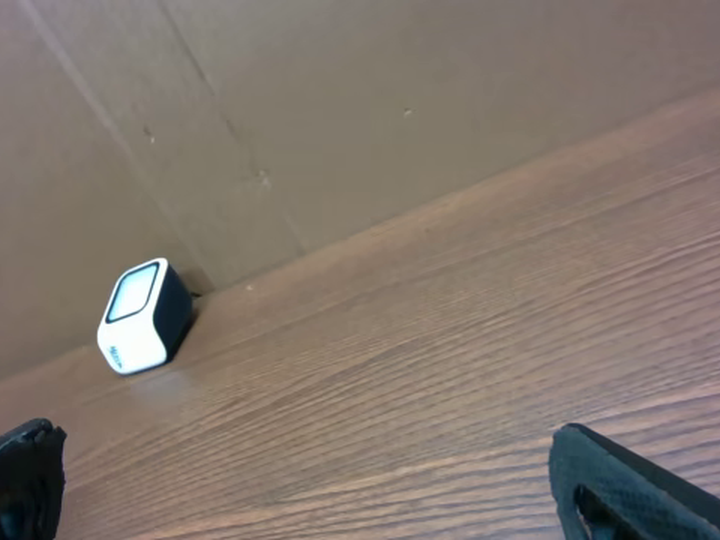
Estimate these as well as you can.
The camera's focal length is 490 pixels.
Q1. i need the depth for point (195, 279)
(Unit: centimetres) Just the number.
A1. 68.7

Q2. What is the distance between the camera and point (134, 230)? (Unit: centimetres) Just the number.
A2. 64.9

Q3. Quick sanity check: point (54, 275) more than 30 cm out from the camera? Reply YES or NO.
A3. YES

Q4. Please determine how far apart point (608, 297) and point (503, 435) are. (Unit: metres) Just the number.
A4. 0.132

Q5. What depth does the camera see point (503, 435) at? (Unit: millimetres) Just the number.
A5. 299

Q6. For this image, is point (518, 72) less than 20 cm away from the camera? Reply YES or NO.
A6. NO

